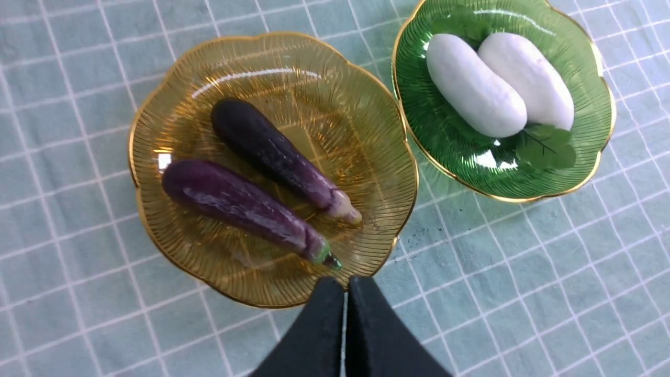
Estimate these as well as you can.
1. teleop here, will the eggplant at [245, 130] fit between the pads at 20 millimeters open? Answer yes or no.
No.
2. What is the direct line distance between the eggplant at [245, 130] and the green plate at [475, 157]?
Roughly 239 millimeters.
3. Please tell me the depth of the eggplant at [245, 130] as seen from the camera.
Roughly 412 millimeters.
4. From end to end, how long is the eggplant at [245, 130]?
Roughly 148 millimeters.
